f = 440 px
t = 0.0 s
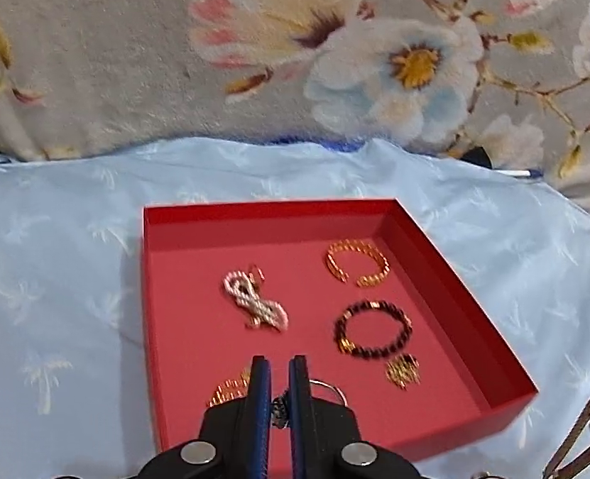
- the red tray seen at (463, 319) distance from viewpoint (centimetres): 33.3
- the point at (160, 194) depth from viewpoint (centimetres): 42.6
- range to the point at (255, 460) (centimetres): 7.1
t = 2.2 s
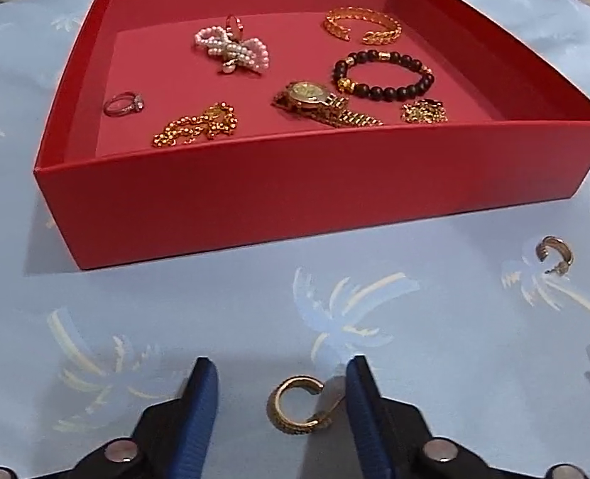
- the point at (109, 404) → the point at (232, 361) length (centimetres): 4.1
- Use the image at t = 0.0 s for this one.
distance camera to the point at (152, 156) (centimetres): 49.2
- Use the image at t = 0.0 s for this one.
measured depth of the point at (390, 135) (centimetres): 56.1
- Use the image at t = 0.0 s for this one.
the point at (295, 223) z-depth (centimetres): 40.8
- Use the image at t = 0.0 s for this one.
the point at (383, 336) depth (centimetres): 34.3
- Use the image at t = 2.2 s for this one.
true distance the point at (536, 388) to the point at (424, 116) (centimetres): 15.8
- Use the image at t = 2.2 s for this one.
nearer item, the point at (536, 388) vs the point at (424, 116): point at (536, 388)
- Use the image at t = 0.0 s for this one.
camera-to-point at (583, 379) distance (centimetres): 32.5
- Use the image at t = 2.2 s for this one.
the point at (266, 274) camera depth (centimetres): 15.5
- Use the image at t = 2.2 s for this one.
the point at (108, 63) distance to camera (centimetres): 25.0
